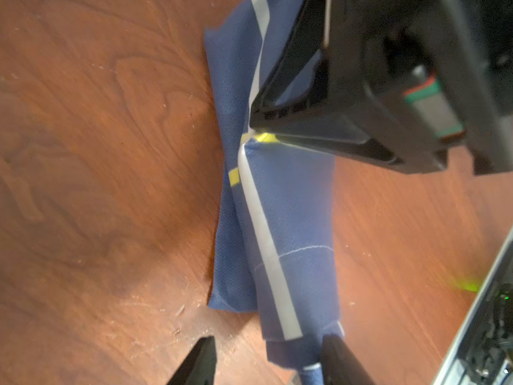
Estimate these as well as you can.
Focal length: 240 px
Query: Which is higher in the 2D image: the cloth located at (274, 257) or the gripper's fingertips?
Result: The cloth located at (274, 257)
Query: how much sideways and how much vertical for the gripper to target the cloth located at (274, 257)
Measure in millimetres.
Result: Right: 1 millimetre, up: 14 millimetres
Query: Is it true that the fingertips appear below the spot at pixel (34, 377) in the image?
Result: No
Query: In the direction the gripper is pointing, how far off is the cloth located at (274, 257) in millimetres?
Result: About 30 millimetres
